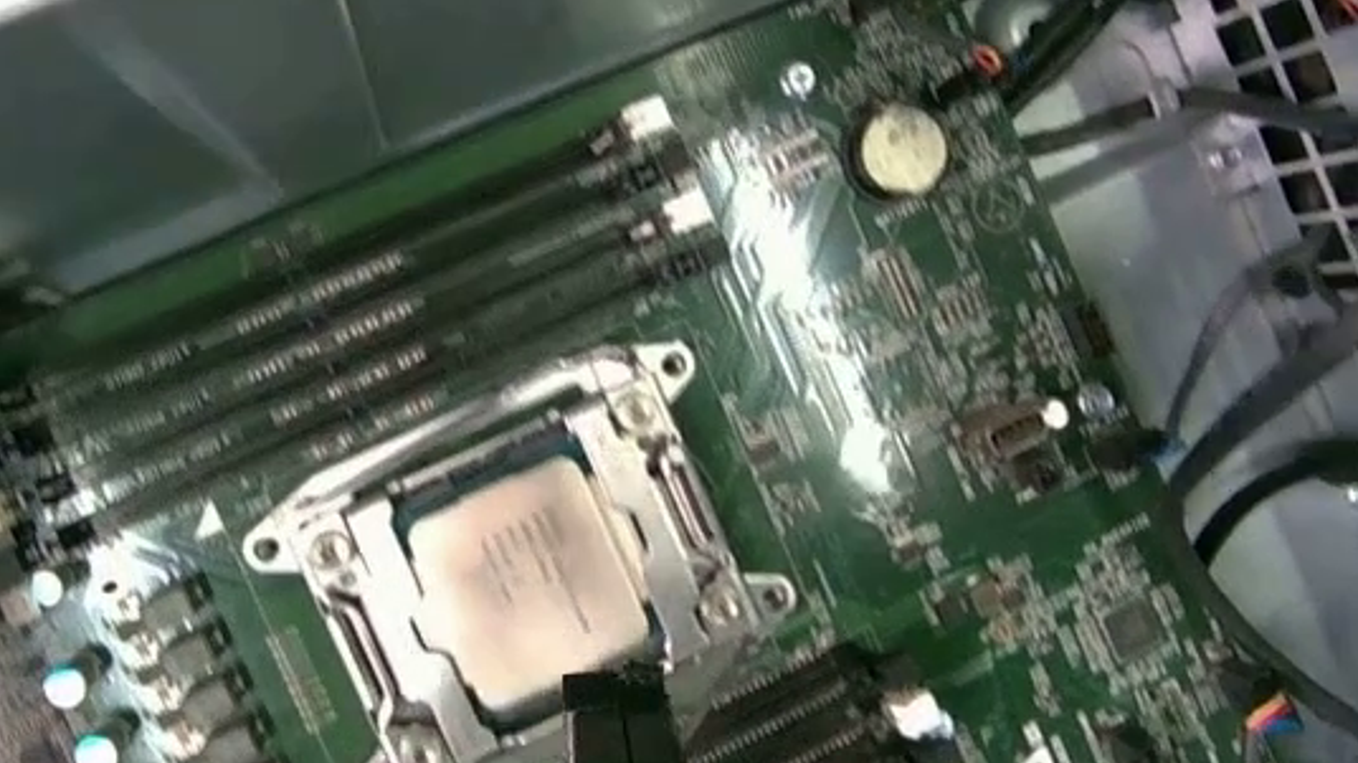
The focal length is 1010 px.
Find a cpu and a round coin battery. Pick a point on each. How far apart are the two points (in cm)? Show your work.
Cpu: at (515, 571), depth ≈ 20.7 cm
Round coin battery: at (898, 150), depth ≈ 22.1 cm
Gap across the image ≈ 12.2 cm
Depth gap = 22.1 - 20.7 = 1.4 cm
Total distance = √(gap across the image² + depth gap²) = √(12.2² + 1.4²) = 12.3 cm
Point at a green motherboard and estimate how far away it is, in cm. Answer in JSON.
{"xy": [943, 465], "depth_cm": 22.7}
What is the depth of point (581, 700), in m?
0.143
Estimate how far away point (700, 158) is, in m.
0.222
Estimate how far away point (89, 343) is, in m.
0.205
